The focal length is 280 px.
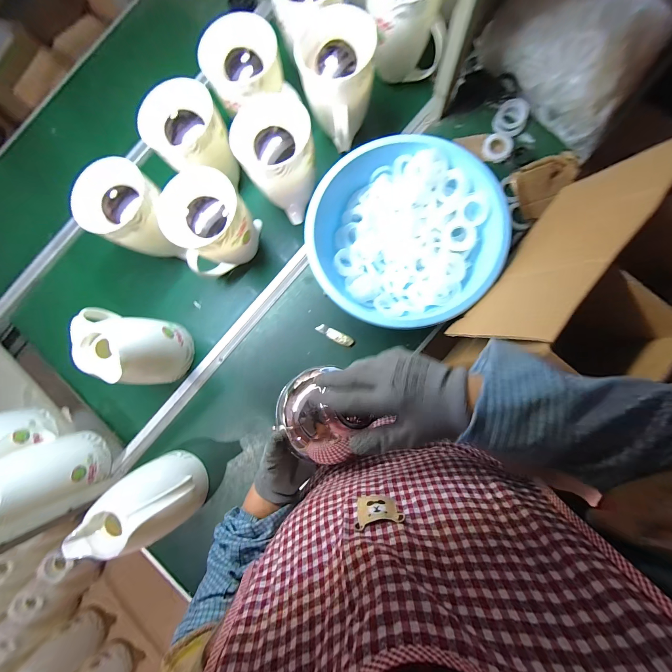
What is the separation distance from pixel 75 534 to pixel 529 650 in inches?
25.69

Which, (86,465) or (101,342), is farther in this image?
(86,465)

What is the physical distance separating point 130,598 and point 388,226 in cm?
164.0

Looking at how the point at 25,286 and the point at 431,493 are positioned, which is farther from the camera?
the point at 25,286

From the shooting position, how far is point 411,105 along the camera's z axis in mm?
804

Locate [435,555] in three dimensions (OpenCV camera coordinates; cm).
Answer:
(7.7, 16.9, 21.9)

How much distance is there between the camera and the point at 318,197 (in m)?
0.548

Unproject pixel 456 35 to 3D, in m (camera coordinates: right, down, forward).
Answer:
(0.221, -0.553, 0.520)

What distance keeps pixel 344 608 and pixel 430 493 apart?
0.118 metres

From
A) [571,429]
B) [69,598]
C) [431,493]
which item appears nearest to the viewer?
[571,429]

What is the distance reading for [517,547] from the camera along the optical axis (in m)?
0.211

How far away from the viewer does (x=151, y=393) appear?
2.488 feet

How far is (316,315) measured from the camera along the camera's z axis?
0.674 meters

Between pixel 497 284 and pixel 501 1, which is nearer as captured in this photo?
pixel 497 284

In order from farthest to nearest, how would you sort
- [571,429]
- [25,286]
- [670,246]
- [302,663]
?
[25,286]
[670,246]
[571,429]
[302,663]

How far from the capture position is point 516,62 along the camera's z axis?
0.617 m

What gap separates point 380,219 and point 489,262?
23.7 centimetres

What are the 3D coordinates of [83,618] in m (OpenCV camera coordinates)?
(-0.935, 1.043, 1.047)

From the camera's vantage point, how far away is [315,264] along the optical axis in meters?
0.545

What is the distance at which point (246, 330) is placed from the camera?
688 millimetres

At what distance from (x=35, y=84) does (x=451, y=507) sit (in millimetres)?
1847

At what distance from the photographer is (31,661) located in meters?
0.938

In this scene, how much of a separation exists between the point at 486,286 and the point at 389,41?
58.3 centimetres
